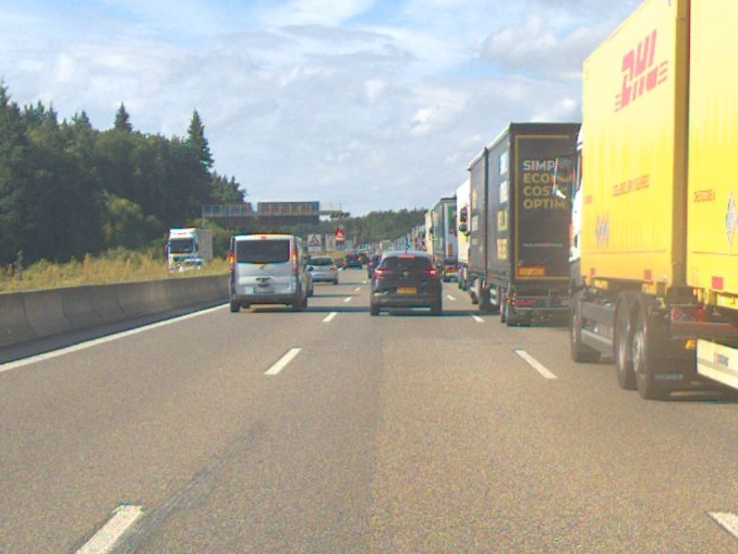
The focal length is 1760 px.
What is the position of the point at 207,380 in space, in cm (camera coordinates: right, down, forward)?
(-190, 116, 2084)

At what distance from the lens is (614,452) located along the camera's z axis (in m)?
13.6

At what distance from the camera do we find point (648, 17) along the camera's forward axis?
18672mm

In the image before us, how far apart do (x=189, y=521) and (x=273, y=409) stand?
7.01 meters

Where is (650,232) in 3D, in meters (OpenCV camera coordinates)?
(2.96, -0.45, 18.43)

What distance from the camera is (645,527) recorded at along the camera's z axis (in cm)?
1007

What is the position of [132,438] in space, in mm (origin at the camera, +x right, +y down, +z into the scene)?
(-1921, 1257, 14462)

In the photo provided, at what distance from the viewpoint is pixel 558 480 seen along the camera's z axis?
39.1ft

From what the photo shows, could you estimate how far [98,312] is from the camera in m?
38.3

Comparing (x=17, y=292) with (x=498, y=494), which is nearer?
(x=498, y=494)

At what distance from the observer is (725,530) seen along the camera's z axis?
9.89 meters

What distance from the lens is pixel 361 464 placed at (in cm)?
1274

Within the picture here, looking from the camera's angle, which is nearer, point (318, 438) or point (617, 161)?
point (318, 438)

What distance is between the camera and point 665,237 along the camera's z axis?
17.3 m

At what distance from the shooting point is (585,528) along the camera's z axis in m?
9.92

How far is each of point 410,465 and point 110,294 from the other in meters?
28.9

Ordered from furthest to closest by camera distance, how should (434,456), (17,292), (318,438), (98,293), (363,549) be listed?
(98,293), (17,292), (318,438), (434,456), (363,549)

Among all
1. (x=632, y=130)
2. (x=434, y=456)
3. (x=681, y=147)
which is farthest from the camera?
(x=632, y=130)

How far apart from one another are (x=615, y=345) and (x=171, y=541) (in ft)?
41.2

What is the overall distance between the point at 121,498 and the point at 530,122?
82.8 ft

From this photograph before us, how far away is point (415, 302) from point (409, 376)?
69.6ft

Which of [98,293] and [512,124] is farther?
[98,293]

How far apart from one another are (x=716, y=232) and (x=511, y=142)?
69.7 feet
